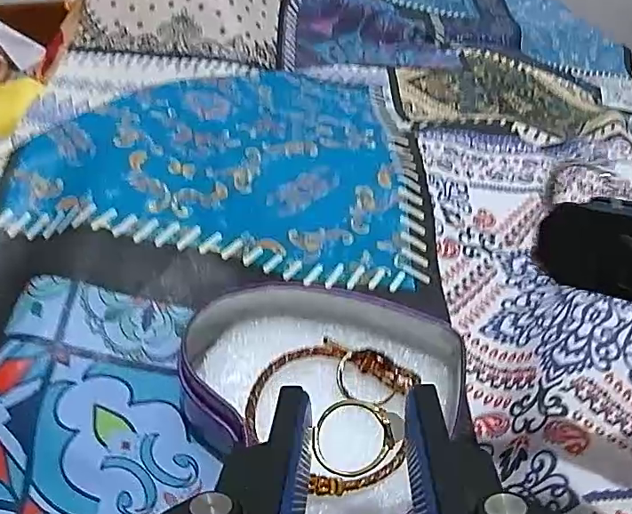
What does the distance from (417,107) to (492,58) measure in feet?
0.494

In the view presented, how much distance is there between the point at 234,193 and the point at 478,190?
146 millimetres

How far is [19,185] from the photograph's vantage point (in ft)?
0.791

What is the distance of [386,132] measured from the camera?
1.139 feet

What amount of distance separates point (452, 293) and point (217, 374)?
0.130 metres

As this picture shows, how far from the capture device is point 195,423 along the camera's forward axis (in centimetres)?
18.0

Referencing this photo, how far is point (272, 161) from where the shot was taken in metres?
0.303

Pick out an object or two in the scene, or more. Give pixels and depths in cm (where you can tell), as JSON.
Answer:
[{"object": "gold ring", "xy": [356, 437]}, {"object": "round purple box", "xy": [218, 410], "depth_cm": 16.2}, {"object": "orange beaded bracelet", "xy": [276, 383]}]

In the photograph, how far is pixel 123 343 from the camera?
0.203m

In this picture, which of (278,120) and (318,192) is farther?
(278,120)

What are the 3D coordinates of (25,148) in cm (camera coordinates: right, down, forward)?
(-15.3, -5.6, 25.4)

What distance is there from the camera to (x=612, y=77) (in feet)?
2.157

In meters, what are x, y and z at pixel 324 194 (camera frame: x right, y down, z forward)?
(0.005, -0.033, 0.290)

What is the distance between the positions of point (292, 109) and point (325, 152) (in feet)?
0.270

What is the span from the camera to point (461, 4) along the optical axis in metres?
0.724

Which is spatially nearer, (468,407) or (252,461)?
(252,461)

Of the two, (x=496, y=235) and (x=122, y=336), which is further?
(x=496, y=235)

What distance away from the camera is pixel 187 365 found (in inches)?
6.60
